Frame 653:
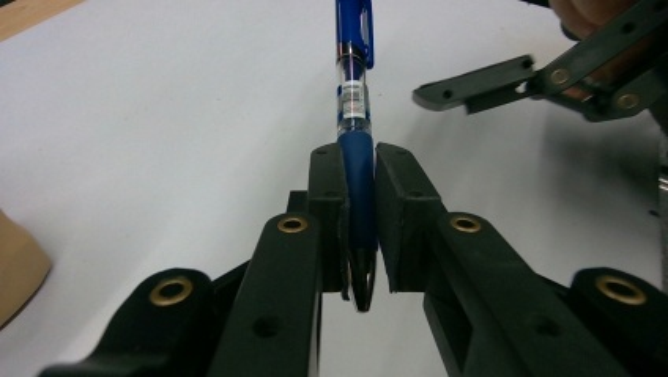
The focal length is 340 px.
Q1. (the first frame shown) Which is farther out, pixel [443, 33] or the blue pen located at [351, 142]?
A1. That's pixel [443, 33].

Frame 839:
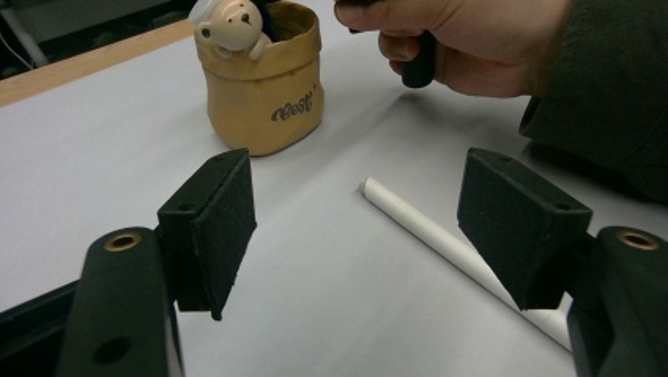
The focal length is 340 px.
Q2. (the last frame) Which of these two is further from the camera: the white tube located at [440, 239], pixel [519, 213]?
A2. The more distant is the white tube located at [440, 239].

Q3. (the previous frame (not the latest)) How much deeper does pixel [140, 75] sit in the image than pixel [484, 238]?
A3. by 199 mm

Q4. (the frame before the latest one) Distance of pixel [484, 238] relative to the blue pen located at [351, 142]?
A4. Roughly 46 mm.

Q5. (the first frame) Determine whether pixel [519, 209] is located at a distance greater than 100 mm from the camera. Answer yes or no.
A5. yes

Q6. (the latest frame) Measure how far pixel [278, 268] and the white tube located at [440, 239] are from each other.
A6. Best guess: 90 mm.

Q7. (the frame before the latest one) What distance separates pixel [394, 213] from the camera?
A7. Roughly 80 mm.

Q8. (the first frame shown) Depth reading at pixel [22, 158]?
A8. Roughly 220 mm.

